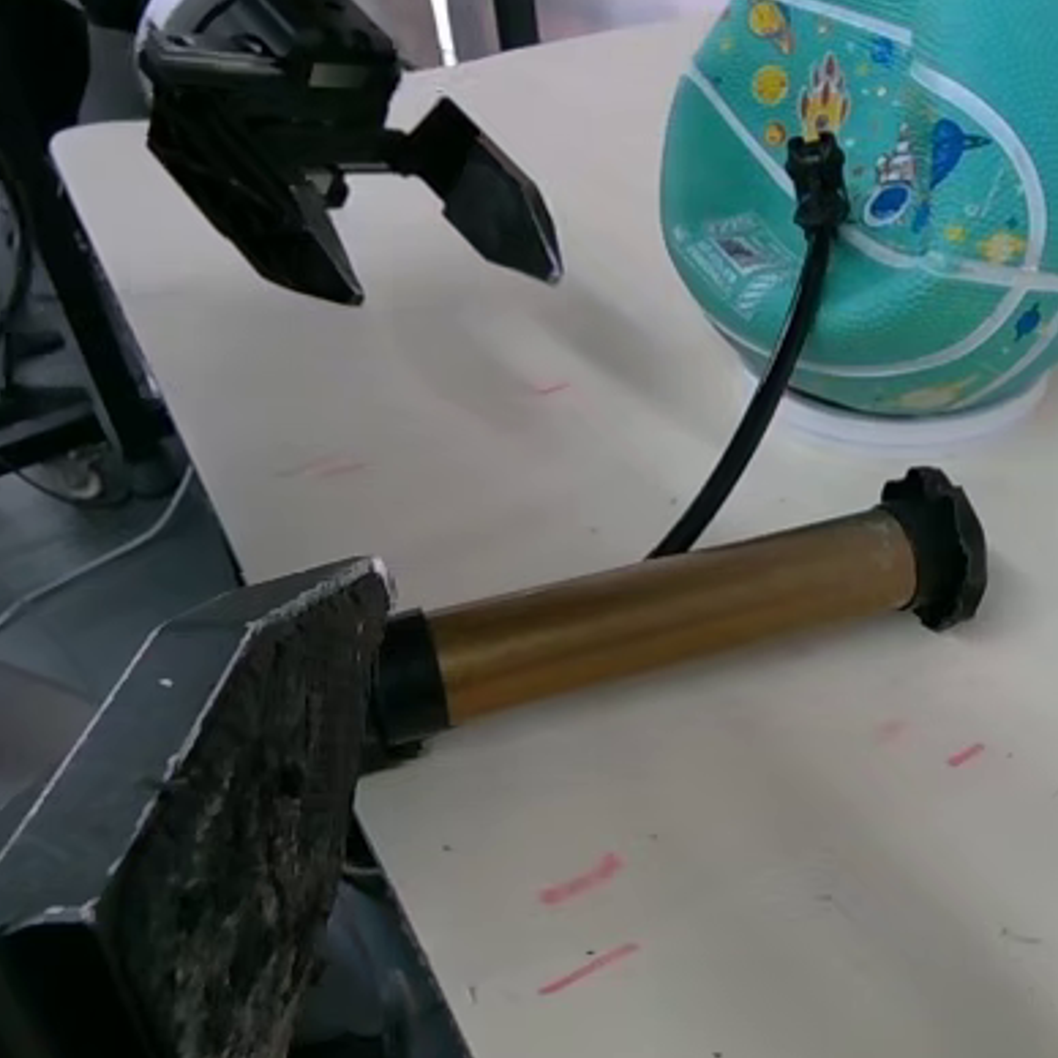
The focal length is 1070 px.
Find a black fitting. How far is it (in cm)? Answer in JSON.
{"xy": [936, 514], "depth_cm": 28.7}
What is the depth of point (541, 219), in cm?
33.2
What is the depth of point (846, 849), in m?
0.250
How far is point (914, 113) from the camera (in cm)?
32.0
